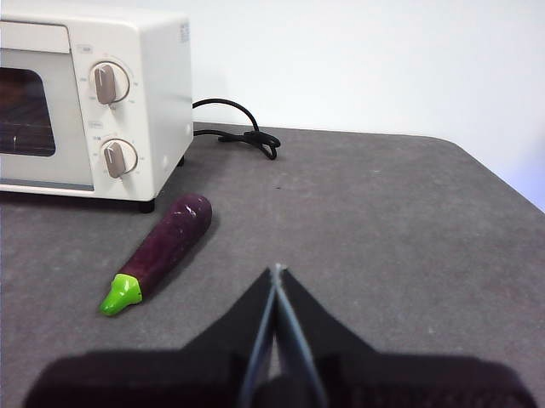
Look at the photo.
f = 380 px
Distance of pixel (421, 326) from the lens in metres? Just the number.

0.333

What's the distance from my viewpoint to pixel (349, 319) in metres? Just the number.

0.332

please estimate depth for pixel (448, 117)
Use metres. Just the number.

0.800

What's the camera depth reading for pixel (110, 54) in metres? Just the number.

0.350

